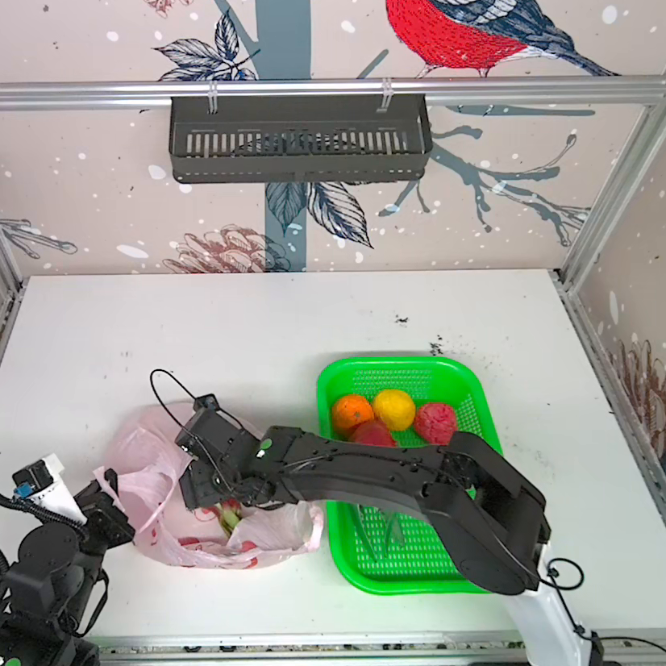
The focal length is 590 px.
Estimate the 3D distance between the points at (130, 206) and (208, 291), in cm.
24.9
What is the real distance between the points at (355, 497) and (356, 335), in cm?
58.4
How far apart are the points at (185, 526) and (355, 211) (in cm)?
68.7
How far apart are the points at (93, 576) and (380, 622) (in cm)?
40.5
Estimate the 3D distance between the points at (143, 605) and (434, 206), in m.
0.895
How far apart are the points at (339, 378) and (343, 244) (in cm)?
37.5
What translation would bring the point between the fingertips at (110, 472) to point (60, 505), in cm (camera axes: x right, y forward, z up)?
-3.1, -10.5, -1.3
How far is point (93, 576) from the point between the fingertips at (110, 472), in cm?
15.3
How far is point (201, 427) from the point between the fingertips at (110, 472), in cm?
17.2
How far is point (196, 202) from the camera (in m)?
1.157
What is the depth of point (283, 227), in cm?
121.4
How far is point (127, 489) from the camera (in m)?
0.783
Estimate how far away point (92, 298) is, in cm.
123.8
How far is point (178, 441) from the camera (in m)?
0.721
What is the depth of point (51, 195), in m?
1.131
